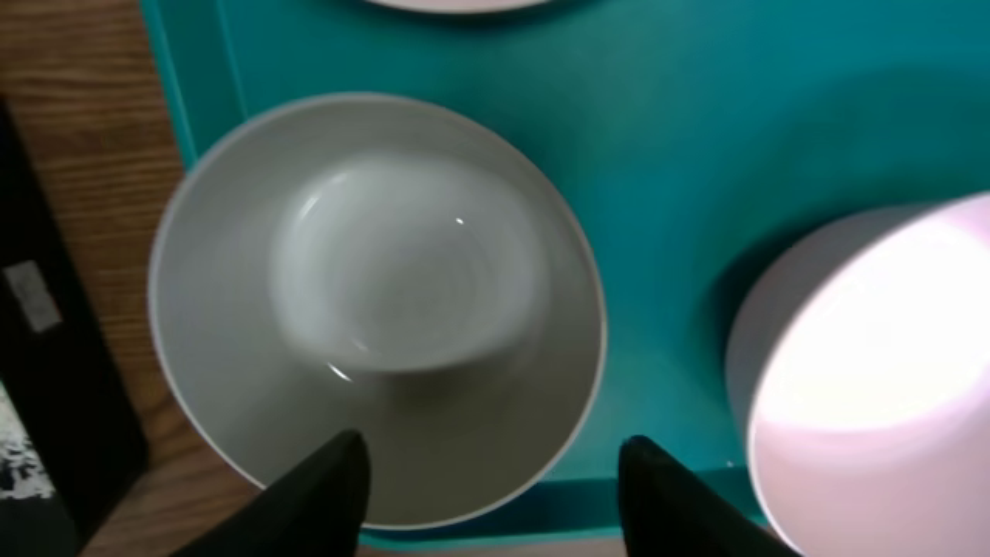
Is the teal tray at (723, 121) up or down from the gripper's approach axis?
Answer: up
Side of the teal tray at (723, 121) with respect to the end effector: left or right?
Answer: right
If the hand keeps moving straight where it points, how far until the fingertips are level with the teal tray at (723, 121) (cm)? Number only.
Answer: 9.5
